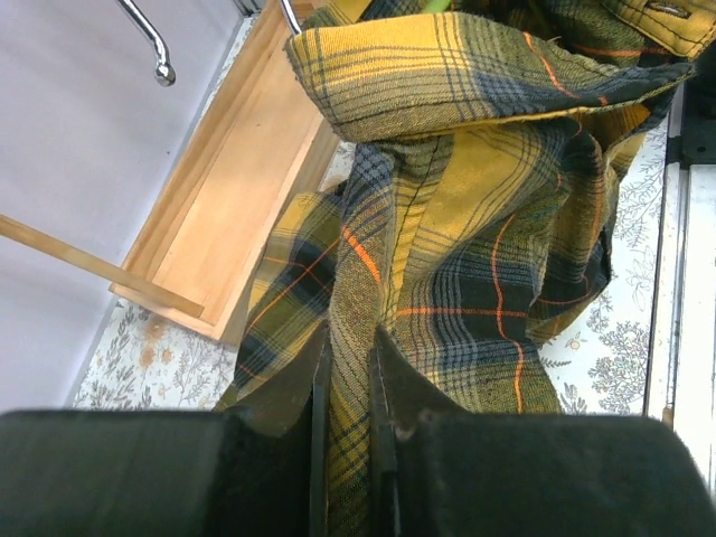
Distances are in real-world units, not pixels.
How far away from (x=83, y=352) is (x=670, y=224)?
787mm

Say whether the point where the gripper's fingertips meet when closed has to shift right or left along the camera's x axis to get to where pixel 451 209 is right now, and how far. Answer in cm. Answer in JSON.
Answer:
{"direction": "right", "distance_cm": 3.5}

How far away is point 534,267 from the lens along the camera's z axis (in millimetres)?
200

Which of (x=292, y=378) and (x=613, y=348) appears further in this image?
(x=613, y=348)

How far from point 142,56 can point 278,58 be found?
222mm

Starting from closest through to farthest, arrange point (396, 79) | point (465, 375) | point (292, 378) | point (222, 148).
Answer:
1. point (292, 378)
2. point (396, 79)
3. point (465, 375)
4. point (222, 148)

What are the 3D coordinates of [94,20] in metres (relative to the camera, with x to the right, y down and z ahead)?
(-0.397, -0.379, 0.640)

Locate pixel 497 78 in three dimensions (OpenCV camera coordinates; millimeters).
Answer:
(41, -58, 128)

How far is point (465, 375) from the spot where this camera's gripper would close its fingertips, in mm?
54

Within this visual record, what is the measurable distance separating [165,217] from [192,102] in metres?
0.287

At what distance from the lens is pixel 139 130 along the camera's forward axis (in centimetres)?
72.3

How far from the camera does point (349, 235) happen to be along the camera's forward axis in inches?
4.94

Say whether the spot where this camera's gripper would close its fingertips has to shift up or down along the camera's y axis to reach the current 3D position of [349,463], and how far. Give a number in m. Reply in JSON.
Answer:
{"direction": "down", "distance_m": 0.027}

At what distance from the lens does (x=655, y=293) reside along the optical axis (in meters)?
0.382

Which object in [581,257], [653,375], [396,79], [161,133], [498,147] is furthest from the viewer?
[161,133]

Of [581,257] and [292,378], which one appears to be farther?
[581,257]

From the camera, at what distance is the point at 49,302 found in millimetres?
626

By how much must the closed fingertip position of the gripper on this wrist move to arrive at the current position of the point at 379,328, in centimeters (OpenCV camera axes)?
(0.9, -0.3, -2.5)

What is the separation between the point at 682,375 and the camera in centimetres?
35.1

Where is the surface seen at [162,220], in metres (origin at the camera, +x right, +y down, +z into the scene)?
(-0.296, -0.081, 0.649)

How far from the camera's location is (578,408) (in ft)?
1.224

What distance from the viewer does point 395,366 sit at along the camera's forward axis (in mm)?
101

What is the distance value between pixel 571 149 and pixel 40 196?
2.250 ft

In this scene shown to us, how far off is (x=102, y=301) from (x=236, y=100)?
15.47 inches

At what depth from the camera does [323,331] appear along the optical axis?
0.128 meters

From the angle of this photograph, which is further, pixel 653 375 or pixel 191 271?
pixel 191 271

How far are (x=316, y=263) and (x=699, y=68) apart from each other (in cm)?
41.1
